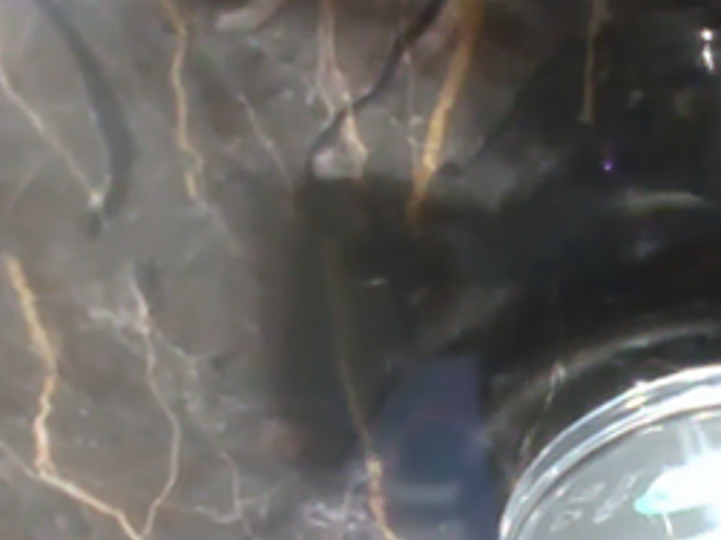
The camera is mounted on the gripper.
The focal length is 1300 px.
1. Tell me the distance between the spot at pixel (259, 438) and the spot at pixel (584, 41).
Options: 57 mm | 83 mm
83 mm
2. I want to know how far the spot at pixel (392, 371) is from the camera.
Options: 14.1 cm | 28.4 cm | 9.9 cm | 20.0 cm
20.0 cm
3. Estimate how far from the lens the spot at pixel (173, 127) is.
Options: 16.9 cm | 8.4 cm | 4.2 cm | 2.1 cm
16.9 cm
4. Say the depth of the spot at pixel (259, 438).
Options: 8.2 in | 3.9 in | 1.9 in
8.2 in
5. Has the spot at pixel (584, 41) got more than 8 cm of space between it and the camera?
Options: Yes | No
Yes
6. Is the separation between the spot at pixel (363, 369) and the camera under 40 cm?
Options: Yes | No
Yes
